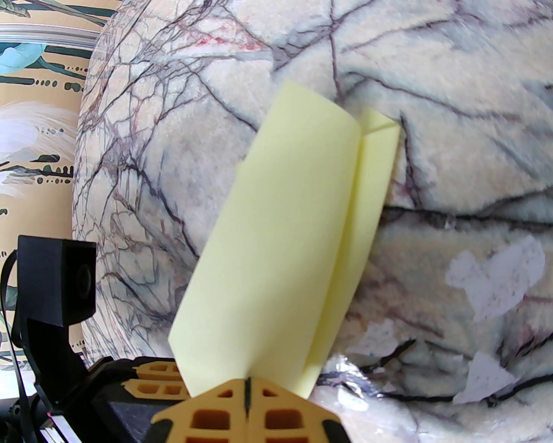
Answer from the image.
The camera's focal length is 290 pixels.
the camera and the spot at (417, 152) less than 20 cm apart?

yes

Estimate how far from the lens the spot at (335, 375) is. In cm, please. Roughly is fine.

~10 cm

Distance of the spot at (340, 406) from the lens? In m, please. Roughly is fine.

~0.10 m

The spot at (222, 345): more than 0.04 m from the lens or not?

yes

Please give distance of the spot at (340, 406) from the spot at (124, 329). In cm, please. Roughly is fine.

~25 cm

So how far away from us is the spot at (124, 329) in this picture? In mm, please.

~275 mm

